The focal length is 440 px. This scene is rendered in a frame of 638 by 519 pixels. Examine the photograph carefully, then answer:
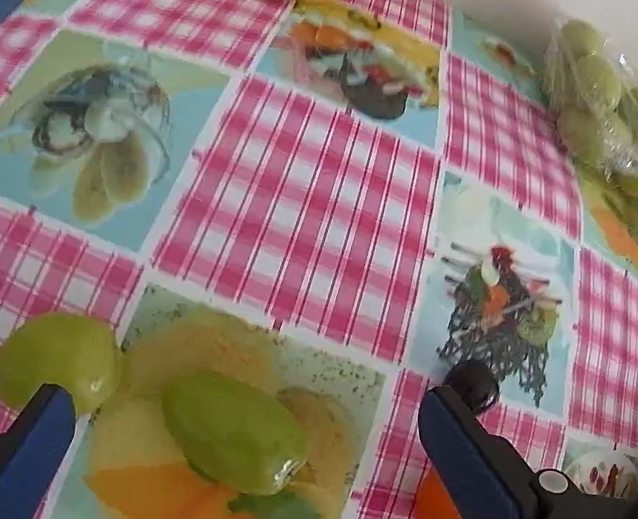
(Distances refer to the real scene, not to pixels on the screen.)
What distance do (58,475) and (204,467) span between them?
0.205 feet

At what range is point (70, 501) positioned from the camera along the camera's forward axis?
132 millimetres

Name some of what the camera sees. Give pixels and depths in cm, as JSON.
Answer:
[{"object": "dark cherry", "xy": [475, 385], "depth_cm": 18.7}, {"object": "round green fruit", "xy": [60, 363], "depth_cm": 12.4}, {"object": "oblong green fruit", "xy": [232, 435], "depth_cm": 13.8}]

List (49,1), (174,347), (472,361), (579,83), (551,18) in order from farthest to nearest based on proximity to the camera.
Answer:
(551,18) → (579,83) → (49,1) → (472,361) → (174,347)

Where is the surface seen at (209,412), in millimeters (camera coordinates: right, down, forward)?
(-36, 52, 140)

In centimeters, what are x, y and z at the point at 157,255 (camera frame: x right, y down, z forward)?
(-7.0, -0.2, 18.0)

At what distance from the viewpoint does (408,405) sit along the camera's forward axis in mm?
194

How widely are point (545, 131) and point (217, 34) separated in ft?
0.861

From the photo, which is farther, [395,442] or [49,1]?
[49,1]

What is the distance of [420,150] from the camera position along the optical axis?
249 mm

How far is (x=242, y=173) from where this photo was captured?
0.683 ft

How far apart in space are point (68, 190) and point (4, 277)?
5.1 centimetres

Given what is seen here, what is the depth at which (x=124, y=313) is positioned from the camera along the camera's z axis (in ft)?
0.549

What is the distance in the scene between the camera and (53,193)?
0.174 metres

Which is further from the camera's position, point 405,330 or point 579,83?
point 579,83

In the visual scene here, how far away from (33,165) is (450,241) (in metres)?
0.219

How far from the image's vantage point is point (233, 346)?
0.178m

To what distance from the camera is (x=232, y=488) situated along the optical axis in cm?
15.7
